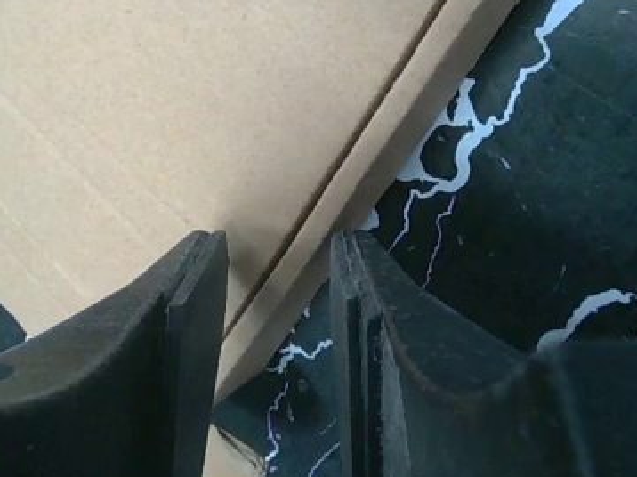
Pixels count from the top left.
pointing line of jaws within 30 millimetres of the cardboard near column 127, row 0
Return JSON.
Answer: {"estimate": false}
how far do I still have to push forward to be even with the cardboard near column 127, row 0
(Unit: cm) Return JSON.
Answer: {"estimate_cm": 5.0}
